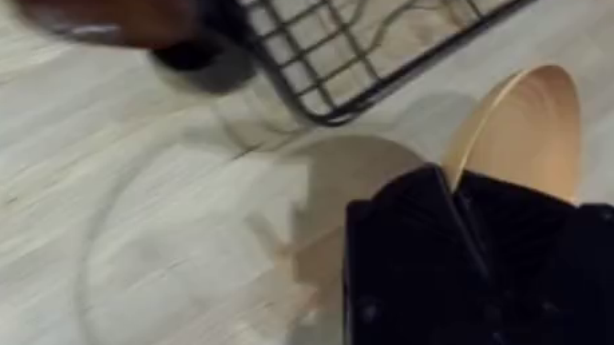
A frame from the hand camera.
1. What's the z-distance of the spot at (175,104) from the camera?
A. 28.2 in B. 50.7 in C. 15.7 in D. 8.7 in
C.
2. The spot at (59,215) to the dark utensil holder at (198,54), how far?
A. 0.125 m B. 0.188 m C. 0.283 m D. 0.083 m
B.
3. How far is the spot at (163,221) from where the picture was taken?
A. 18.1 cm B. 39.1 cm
B.
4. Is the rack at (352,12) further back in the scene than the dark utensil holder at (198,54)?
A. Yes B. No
A.
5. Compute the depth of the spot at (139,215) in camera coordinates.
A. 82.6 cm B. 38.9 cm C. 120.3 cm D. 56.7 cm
B.
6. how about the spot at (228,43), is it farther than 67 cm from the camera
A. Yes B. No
B.
